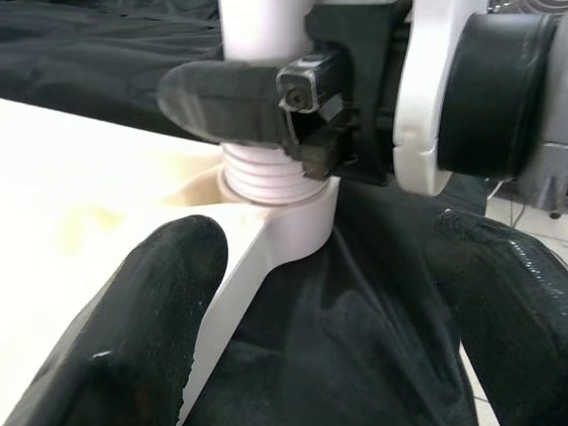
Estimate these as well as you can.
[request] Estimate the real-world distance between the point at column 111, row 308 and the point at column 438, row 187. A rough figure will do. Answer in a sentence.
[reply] The actual distance between the point at column 111, row 308 and the point at column 438, row 187 is close to 9 centimetres.
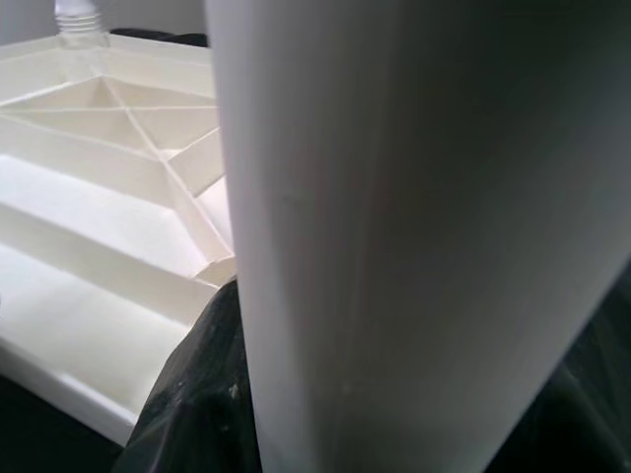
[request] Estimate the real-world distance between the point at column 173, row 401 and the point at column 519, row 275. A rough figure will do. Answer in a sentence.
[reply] The actual distance between the point at column 173, row 401 and the point at column 519, row 275 is close to 5 centimetres.
